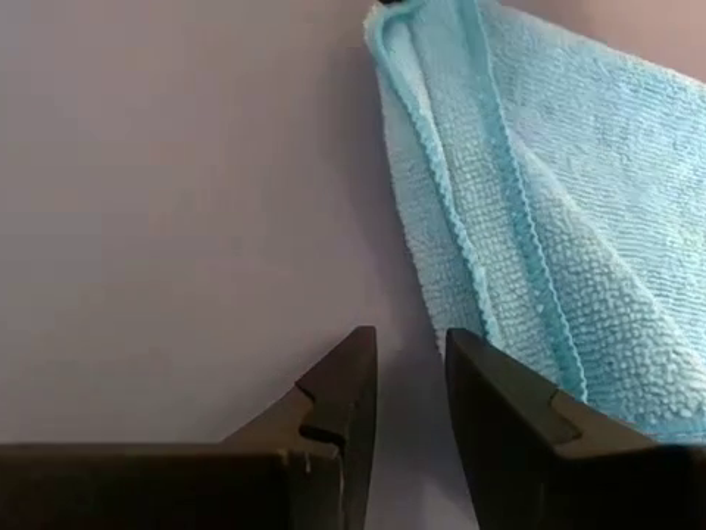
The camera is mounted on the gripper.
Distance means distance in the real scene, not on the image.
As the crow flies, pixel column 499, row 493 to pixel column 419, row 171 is 0.078 m.
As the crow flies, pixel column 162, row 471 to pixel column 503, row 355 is 0.067 m.
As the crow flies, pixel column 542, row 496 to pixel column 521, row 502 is 0.007 m.
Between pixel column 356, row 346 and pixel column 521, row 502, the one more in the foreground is pixel column 521, row 502.
